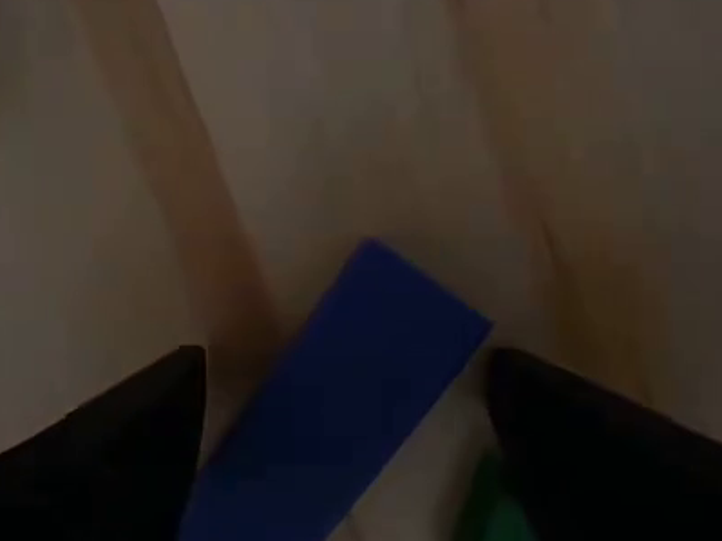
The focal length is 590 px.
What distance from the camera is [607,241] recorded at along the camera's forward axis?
106mm

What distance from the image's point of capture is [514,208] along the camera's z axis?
10.5cm

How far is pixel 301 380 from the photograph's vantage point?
9.4 centimetres

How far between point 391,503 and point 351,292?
45mm

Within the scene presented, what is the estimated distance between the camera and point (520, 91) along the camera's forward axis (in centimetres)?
10.3

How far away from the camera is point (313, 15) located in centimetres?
10.0

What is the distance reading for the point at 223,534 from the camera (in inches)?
3.80

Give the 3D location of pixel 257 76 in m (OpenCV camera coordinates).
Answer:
(-0.018, -0.034, 0.101)

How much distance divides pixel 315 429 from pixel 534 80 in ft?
0.226

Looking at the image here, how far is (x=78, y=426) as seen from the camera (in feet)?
0.226

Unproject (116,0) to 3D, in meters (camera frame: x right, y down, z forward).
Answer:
(-0.043, -0.047, 0.099)

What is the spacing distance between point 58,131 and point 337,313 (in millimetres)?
61

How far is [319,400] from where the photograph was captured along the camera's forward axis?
94 millimetres

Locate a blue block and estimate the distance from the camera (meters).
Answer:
[323, 424], 0.095 meters

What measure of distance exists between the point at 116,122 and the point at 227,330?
0.043m
